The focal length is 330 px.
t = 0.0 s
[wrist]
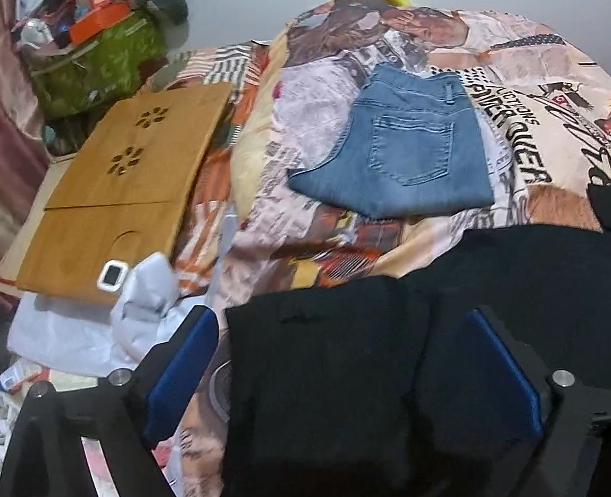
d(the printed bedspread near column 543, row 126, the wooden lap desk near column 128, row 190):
25.2 inches
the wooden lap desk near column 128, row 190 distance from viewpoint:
18.5 inches
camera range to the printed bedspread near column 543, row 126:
13.6 inches
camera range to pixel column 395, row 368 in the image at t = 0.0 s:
8.9 inches
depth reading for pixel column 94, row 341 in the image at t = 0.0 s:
16.5 inches
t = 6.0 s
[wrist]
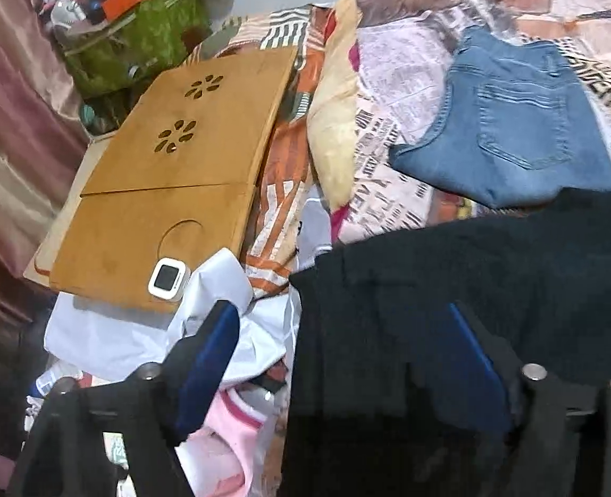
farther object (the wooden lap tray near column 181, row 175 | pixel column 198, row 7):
pixel column 198, row 7
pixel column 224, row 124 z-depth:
17.6 inches
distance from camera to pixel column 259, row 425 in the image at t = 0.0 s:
8.2 inches
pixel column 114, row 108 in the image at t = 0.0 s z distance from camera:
25.4 inches
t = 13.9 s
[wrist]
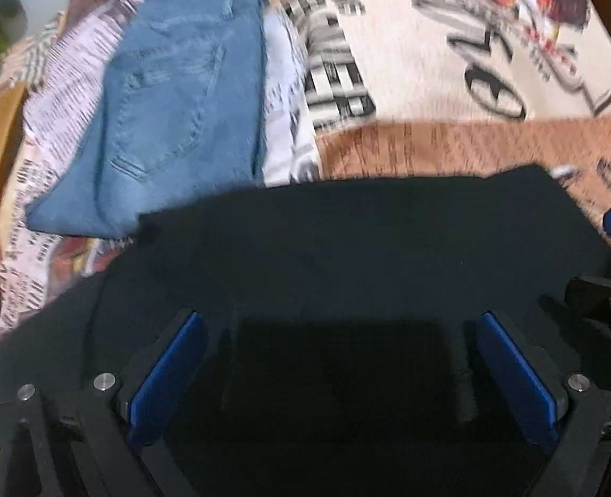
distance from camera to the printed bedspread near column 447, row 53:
8.0 inches
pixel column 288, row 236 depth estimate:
6.3 inches
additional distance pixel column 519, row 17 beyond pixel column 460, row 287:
4.9 inches
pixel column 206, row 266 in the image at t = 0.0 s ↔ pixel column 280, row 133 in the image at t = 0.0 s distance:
8.6 inches
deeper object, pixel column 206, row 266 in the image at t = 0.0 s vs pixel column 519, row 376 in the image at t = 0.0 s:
pixel column 206, row 266 in the image at t = 0.0 s
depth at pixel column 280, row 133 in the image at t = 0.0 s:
18.0 inches
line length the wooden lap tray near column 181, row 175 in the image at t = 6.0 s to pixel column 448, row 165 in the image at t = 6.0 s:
13.0 inches
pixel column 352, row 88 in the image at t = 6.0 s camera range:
15.0 inches
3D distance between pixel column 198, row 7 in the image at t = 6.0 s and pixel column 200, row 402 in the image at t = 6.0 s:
61.6 inches
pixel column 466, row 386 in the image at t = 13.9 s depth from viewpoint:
4.5 inches
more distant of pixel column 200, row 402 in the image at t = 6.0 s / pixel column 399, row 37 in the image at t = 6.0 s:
pixel column 399, row 37 in the image at t = 6.0 s
